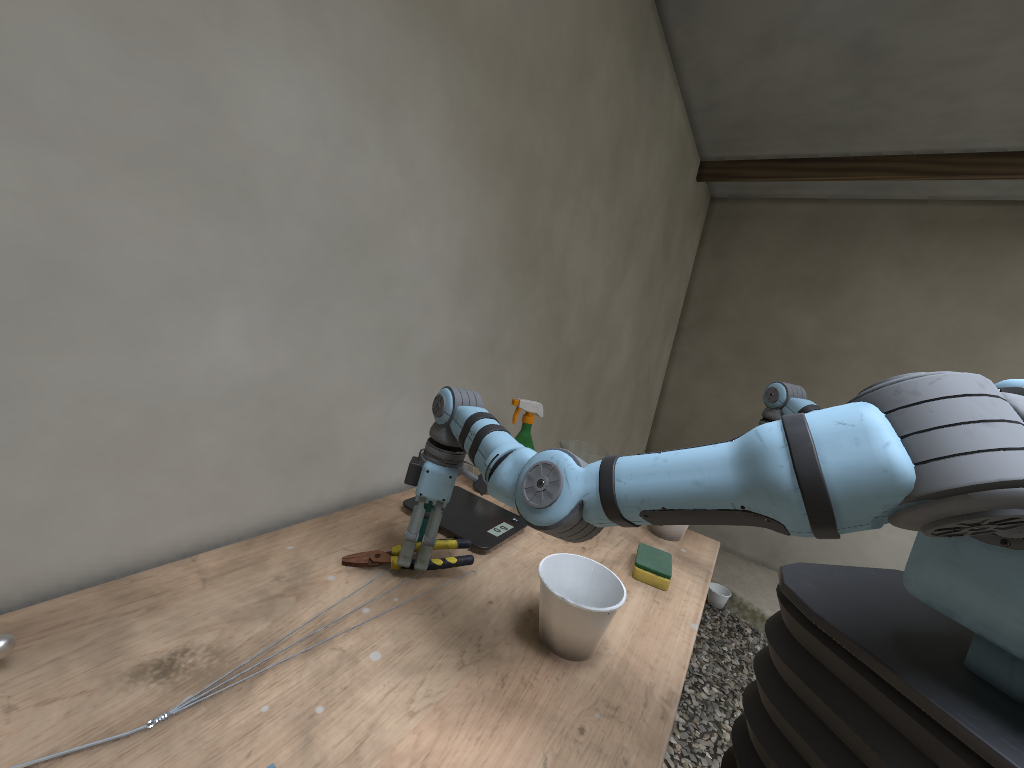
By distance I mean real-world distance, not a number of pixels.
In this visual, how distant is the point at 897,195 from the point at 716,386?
142.2 centimetres

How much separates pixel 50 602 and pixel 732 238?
10.891ft

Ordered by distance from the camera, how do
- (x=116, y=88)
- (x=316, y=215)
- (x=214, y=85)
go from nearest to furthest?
(x=116, y=88) → (x=214, y=85) → (x=316, y=215)

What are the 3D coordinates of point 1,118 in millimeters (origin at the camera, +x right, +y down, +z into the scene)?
(-450, -234, 360)

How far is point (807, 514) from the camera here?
282 millimetres

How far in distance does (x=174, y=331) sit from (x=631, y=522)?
0.573 m

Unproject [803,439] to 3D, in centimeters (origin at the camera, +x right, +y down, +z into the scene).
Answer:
(20.6, 3.9, 28.9)

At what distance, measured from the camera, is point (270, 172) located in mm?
546

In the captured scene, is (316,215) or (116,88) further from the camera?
(316,215)

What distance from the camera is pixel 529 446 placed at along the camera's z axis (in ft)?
3.654

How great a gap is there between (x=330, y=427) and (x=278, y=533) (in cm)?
18.6

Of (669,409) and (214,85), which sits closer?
(214,85)

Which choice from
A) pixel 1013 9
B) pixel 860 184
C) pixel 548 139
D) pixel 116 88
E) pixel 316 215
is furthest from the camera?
pixel 860 184

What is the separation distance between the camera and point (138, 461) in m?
0.503

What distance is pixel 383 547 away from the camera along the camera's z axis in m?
0.691

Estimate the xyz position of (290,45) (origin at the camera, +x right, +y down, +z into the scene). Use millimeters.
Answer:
(-287, -438, 529)

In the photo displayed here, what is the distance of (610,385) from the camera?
200.0 centimetres

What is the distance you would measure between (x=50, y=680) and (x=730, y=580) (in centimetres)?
282.8

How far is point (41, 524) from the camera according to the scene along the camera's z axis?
44.4 centimetres

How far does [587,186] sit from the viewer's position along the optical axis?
4.268 ft

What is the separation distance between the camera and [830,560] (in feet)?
8.267

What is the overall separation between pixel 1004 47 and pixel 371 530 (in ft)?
7.529
